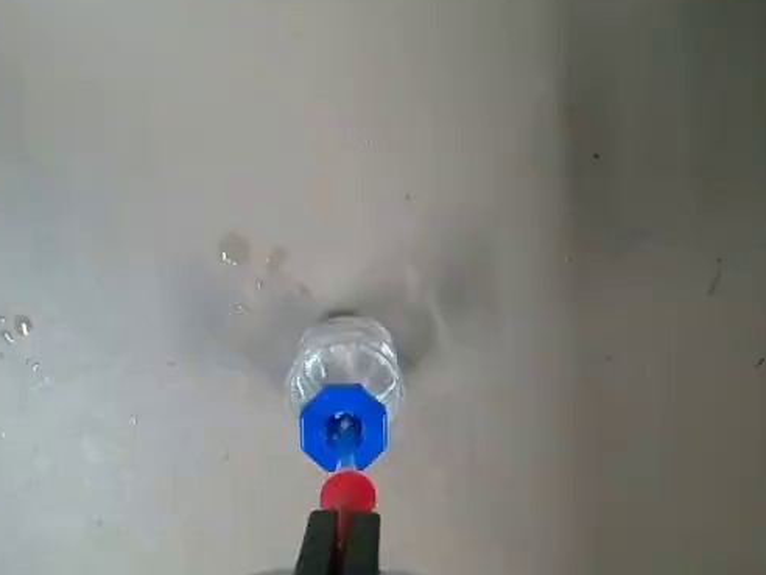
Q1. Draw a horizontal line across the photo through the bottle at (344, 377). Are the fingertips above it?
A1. no

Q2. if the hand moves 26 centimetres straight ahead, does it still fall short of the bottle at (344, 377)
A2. no

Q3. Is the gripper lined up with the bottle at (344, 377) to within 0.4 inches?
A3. no

